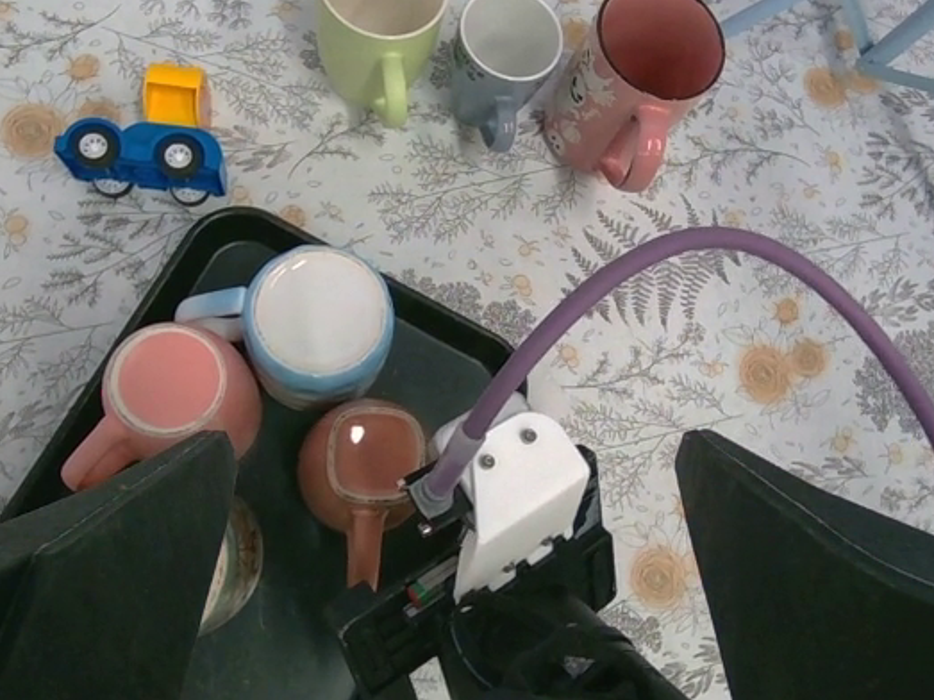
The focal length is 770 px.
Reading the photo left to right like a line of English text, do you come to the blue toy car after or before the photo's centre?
before
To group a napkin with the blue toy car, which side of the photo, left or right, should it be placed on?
left
